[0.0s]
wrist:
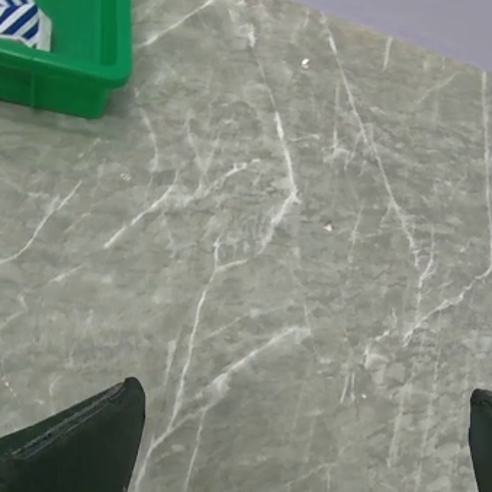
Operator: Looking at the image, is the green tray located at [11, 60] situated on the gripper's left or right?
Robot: left
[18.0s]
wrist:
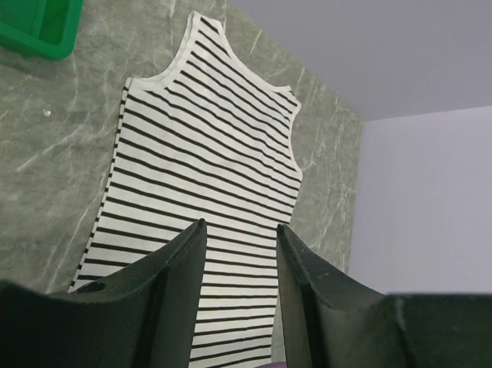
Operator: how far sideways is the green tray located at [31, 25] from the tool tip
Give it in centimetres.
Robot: left: 21.9 cm
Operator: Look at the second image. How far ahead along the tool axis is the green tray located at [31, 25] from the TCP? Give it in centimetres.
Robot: 24.7 cm
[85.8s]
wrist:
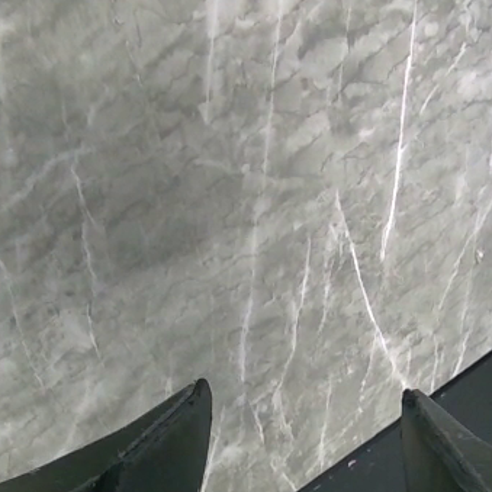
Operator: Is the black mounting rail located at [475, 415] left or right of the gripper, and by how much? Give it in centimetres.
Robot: right: 10.8 cm
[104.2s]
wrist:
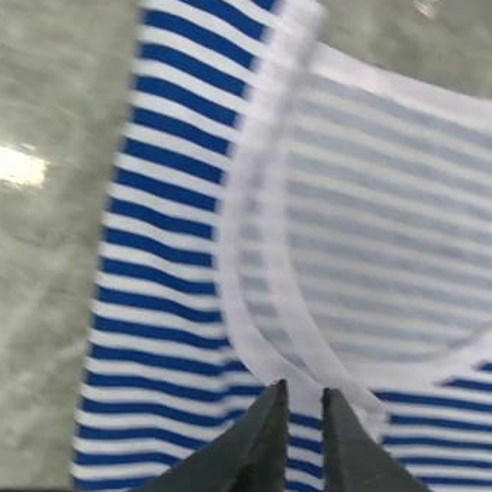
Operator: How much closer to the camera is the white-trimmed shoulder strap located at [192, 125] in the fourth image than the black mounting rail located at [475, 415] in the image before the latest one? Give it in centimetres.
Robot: 20.6 cm
